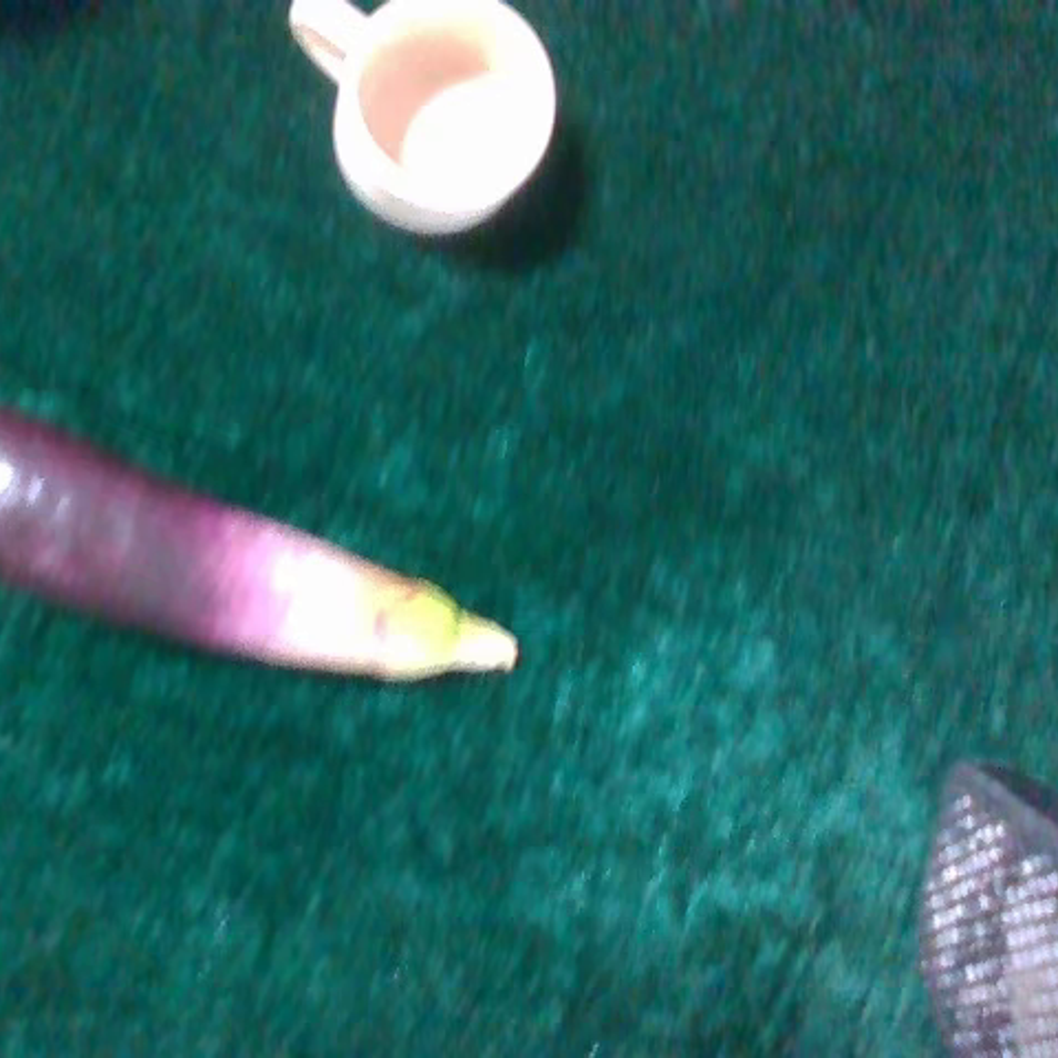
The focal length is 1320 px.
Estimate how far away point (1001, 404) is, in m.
0.41
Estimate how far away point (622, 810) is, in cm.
39.9
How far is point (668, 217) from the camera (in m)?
0.40
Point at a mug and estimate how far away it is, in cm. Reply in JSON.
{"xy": [444, 109], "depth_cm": 38.6}
